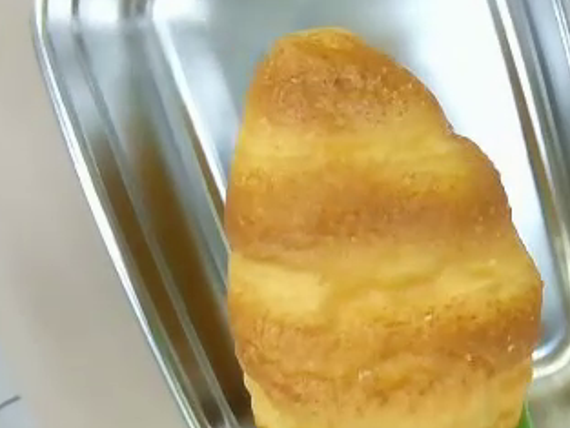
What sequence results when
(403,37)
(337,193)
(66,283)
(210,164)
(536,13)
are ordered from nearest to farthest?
(337,193)
(536,13)
(403,37)
(210,164)
(66,283)

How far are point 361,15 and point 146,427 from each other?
174 millimetres

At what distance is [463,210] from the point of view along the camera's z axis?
0.335ft

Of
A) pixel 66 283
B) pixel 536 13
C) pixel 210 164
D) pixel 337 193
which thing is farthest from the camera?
pixel 66 283

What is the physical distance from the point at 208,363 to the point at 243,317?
0.09 meters

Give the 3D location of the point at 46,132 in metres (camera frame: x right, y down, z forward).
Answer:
(-0.084, -0.029, 0.222)

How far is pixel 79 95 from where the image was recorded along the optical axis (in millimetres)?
164

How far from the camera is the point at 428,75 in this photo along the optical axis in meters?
0.19

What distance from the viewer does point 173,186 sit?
0.20 m

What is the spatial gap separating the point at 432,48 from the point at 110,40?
3.68 inches

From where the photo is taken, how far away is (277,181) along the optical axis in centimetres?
10.3

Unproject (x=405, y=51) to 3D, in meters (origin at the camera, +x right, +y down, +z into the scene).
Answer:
(0.035, -0.048, 0.190)

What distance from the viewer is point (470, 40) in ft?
0.61

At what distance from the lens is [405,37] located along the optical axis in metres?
0.19

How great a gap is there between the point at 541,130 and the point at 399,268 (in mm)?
107

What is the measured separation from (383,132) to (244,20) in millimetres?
109

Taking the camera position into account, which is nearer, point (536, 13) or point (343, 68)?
point (343, 68)

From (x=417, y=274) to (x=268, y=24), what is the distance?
117 mm

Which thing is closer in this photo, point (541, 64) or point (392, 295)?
point (392, 295)

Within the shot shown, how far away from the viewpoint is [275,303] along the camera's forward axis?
0.345 ft

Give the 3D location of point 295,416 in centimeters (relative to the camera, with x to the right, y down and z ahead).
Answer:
(0.1, 3.4, 10.7)

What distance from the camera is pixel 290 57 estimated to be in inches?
4.13

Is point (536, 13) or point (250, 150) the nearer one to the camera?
point (250, 150)
